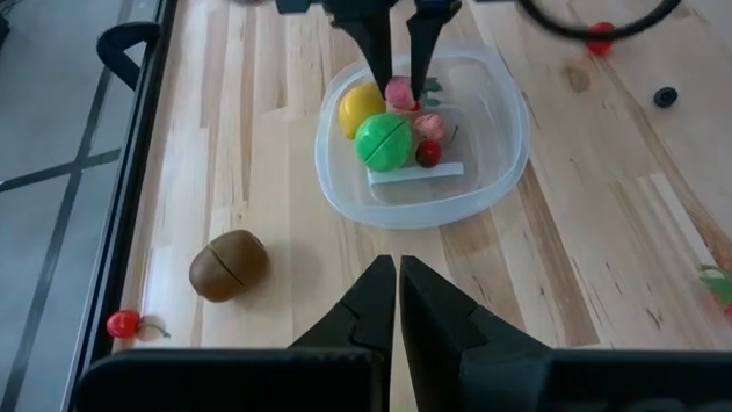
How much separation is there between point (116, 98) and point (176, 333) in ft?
7.073

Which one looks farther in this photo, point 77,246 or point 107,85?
point 107,85

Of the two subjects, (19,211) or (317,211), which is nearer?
(317,211)

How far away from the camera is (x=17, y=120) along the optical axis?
2.130 m

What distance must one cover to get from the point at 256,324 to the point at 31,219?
6.871ft

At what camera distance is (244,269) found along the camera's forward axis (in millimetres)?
307

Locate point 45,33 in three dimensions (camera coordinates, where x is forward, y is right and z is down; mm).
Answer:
(2448, -2084, -1125)

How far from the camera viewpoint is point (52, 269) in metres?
1.624

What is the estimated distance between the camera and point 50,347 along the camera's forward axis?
1461 mm

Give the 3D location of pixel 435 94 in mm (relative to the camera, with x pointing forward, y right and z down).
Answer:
(367, 68, -109)

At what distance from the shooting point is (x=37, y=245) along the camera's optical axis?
67.15 inches

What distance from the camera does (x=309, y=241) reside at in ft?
1.103

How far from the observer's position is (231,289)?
30.6 cm

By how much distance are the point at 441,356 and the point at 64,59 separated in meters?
3.016

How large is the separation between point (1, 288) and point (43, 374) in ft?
1.710

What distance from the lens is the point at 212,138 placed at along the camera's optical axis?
422 millimetres

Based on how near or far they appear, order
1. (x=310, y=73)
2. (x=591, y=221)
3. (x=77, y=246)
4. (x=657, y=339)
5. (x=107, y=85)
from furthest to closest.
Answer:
1. (x=107, y=85)
2. (x=77, y=246)
3. (x=310, y=73)
4. (x=591, y=221)
5. (x=657, y=339)

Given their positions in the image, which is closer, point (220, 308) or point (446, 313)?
point (446, 313)

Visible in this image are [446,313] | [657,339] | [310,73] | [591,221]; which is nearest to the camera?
[446,313]

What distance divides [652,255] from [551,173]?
9.1cm

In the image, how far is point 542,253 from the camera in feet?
0.922

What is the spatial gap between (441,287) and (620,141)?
0.978 ft

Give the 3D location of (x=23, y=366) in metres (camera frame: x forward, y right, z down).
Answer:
(1.456, -1.335, 0.625)
